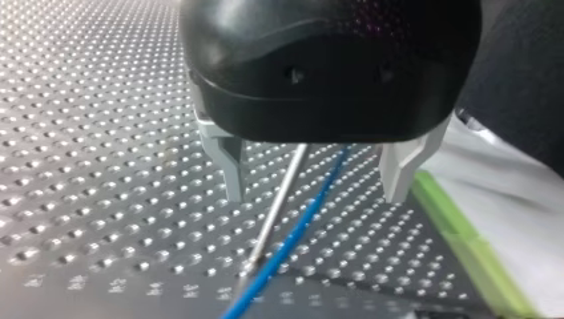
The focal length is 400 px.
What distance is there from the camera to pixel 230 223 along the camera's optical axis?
0.294 m

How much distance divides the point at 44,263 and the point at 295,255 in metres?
0.154

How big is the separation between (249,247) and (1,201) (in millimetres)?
153

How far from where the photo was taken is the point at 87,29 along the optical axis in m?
0.498

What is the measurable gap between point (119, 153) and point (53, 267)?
4.77 inches

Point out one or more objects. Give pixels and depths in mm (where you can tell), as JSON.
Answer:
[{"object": "blue cable", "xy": [302, 222]}, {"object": "plain post", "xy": [277, 202], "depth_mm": 238}]

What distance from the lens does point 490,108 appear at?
811mm

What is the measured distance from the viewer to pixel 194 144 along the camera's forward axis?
14.50 inches

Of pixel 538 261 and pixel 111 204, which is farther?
pixel 538 261

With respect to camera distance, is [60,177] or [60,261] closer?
[60,261]

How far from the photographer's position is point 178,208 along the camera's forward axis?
288 millimetres

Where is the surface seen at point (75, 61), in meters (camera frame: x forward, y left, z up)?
(0.416, 0.217, 0.113)

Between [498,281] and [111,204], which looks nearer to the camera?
[111,204]

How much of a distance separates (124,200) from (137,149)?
0.215 feet

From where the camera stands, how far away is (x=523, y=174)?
2.095 ft

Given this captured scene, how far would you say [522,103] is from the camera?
2.495 feet

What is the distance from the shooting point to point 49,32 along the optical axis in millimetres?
454

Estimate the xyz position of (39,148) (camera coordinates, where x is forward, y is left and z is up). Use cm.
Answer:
(29.2, 17.8, 1.7)
